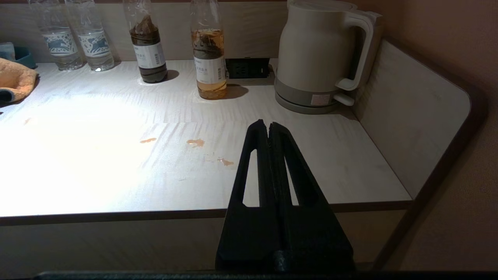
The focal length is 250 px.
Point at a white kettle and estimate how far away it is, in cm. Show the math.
Position in the image: (317, 38)
Endpoints: (279, 48), (371, 67)
Apparent size = √((371 - 279)² + (67 - 48)²) = 94 px
Real size ≈ 16.5 cm
Depth = focal length × real size / apparent size = 250 × 16.5 / 94 = 43.9 cm
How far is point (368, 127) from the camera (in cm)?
43.3
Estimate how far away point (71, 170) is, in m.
0.373
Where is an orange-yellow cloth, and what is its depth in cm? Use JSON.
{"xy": [18, 76], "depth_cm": 56.2}
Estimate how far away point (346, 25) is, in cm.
39.8
